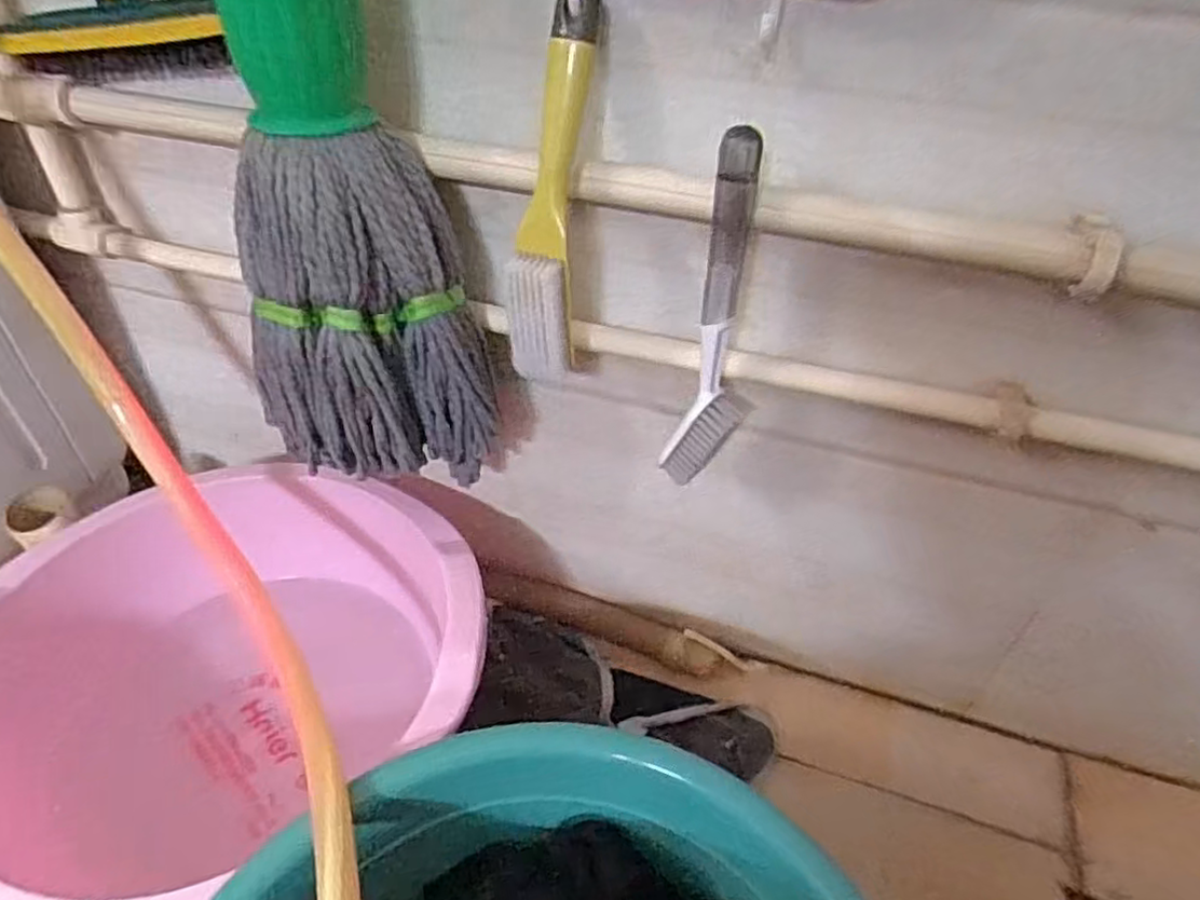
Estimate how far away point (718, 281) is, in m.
0.44
